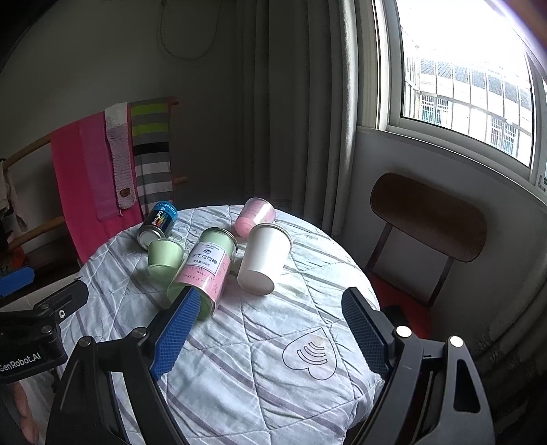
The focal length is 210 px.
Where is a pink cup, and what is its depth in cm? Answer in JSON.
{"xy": [255, 216], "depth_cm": 39.1}
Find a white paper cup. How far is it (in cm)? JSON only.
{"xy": [263, 258], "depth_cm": 27.9}
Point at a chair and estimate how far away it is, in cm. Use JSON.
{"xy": [427, 219], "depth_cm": 53.3}
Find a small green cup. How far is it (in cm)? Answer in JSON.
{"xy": [164, 257], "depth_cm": 28.9}
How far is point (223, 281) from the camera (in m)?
0.27
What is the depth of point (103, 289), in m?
0.27
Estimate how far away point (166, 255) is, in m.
0.29
